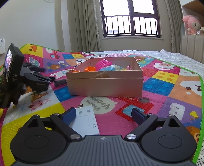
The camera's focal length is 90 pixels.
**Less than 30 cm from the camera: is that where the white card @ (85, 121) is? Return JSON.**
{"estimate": true}

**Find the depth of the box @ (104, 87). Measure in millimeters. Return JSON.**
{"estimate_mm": 226}

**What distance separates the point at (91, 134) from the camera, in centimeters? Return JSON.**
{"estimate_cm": 11}

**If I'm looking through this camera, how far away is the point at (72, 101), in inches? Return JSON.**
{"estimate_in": 9}

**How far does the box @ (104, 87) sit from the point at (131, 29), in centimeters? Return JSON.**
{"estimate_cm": 214}

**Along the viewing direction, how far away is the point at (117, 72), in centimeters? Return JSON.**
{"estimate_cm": 21}

